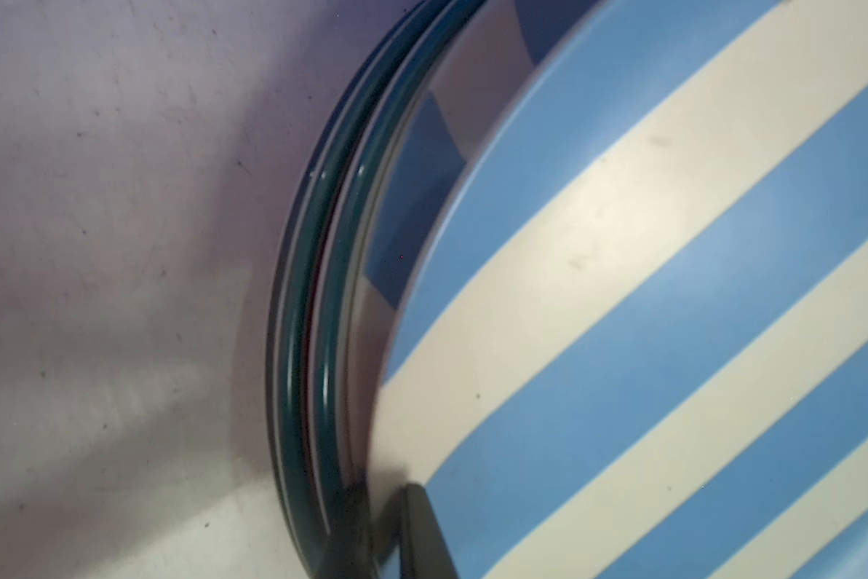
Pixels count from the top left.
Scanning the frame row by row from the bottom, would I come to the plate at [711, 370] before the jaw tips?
no
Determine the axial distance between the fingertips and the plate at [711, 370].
1.0 inches
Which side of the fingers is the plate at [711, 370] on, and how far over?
3.1 inches to the right
